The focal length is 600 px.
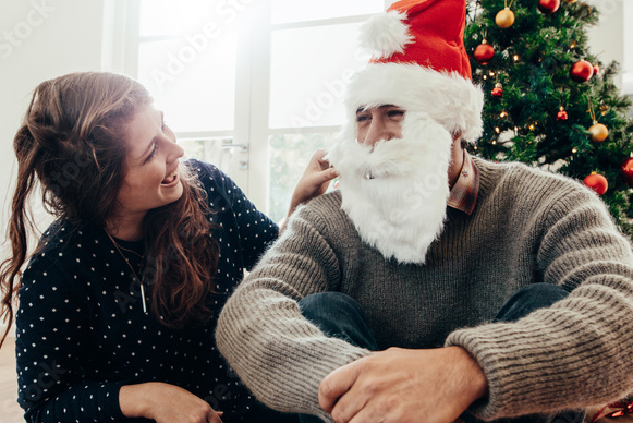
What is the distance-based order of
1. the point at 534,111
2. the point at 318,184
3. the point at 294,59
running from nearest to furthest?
the point at 318,184
the point at 534,111
the point at 294,59

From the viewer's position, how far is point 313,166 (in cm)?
118

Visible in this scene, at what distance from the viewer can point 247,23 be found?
319 centimetres

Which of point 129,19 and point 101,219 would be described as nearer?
point 101,219

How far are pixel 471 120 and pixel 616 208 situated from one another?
0.80 m

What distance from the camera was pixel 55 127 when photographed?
101 cm

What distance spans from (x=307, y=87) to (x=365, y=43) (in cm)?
197

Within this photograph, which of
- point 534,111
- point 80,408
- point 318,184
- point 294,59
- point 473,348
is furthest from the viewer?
point 294,59

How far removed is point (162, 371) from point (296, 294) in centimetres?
35

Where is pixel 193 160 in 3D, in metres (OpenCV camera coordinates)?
(-0.26, -0.11, 1.27)

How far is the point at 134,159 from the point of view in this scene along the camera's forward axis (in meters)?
1.02

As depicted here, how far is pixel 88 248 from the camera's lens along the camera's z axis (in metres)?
1.03

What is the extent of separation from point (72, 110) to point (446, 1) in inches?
27.0

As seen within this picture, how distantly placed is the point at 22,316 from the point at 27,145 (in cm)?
30

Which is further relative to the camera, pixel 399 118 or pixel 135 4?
pixel 135 4

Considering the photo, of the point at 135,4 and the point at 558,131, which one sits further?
the point at 135,4

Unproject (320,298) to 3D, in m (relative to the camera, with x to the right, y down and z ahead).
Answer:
(0.01, 0.12, 0.84)

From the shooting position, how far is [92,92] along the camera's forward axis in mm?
1019

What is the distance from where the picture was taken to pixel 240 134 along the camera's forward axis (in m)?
3.16

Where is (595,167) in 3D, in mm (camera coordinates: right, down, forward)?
(769, -119, 1730)

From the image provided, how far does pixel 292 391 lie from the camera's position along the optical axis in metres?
0.72

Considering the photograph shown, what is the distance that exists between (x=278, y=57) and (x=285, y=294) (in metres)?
2.45

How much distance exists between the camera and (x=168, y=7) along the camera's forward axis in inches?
133
